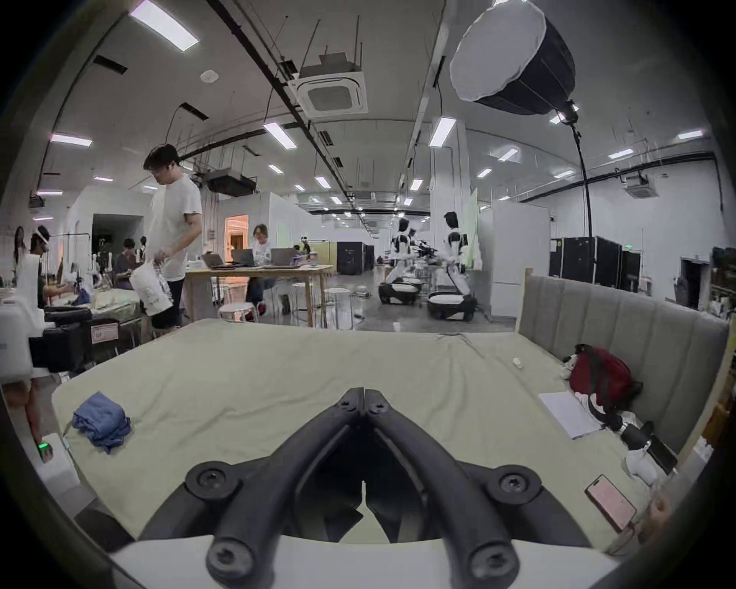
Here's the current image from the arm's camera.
What depth would a depth sensor at the camera report for the spot at pixel (276, 263)? It's about 2.22 metres away.
What depth would a depth sensor at the camera report for the spot at pixel (303, 204)? It's about 8.50 metres away.
What depth would a depth sensor at the camera report for the spot at pixel (282, 148)? It's about 6.28 metres away.
What depth would a depth sensor at the camera report for the spot at pixel (290, 222)? It's about 7.76 metres away.
What depth would a depth sensor at the camera report for the spot at pixel (379, 371)? It's about 0.73 metres away.
What depth would a depth sensor at the camera report for the spot at pixel (436, 127)? It's about 3.22 metres away.
The spot at pixel (276, 263) from the spot at pixel (303, 204), distance? Straight line: 7.38 metres.
